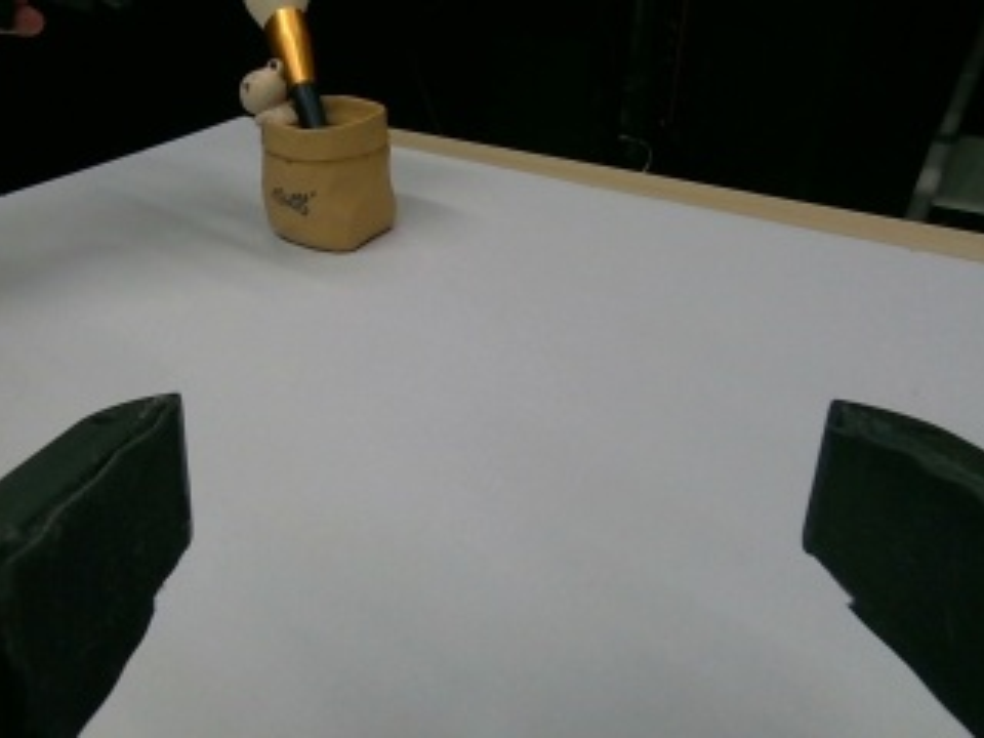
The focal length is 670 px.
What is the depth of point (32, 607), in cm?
5.8
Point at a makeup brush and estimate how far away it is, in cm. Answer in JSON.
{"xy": [284, 44], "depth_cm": 39.1}
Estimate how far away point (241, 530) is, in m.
0.238
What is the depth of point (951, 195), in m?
1.437
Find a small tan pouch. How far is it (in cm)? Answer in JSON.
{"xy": [327, 192], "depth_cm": 39.3}
